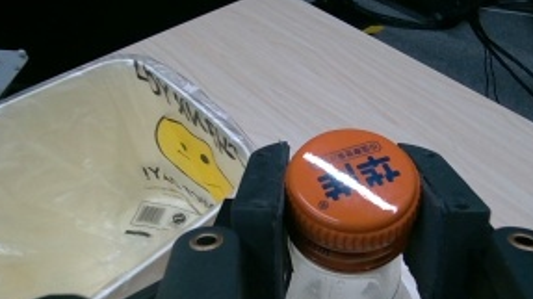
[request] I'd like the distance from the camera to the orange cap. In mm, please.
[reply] 82 millimetres
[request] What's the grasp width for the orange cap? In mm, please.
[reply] 26 millimetres
